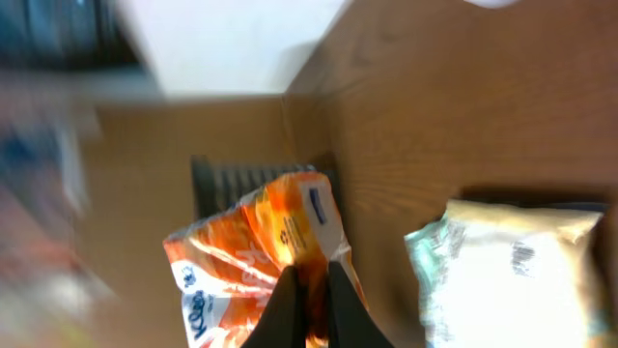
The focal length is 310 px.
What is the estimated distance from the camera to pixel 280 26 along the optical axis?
573 millimetres

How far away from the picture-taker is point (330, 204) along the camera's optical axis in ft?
0.349

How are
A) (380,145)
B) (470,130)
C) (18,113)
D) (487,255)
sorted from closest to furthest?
(487,255) → (470,130) → (380,145) → (18,113)

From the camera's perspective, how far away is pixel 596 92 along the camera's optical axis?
0.656 ft

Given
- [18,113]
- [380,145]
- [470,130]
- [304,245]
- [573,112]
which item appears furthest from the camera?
[18,113]

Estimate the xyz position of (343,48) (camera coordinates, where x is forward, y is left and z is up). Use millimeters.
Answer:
(526, -62, 208)

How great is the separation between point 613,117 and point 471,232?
0.406 ft

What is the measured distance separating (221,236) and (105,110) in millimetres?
903

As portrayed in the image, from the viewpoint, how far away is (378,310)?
512 millimetres

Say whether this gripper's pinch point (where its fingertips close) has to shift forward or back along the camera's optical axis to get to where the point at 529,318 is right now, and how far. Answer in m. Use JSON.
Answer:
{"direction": "forward", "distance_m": 0.122}

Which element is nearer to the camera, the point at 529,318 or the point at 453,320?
the point at 529,318

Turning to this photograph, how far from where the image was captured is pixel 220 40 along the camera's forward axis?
2.007 feet

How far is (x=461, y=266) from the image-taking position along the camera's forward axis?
27.0cm

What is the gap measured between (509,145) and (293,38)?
0.473 meters

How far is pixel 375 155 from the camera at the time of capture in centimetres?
46.8

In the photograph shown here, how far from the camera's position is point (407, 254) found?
0.419 meters

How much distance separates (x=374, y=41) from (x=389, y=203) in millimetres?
229

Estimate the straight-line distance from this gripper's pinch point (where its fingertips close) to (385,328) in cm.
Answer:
46.9

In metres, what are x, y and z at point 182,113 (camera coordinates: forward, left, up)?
(0.882, 0.348, 0.167)

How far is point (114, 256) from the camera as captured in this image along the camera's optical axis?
834mm

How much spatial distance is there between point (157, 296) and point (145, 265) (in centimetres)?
9.3

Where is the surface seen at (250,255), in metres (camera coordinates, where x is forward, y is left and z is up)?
(0.105, 0.019, -0.028)

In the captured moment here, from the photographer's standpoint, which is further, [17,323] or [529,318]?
[17,323]

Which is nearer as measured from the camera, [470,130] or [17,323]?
[470,130]

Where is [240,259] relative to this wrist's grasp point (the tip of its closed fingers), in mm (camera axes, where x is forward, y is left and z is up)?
(12, 22, 5)

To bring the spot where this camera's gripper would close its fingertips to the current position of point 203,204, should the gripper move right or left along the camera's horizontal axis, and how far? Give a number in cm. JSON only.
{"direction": "left", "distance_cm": 16.7}

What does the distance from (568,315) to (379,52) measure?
1.135 ft
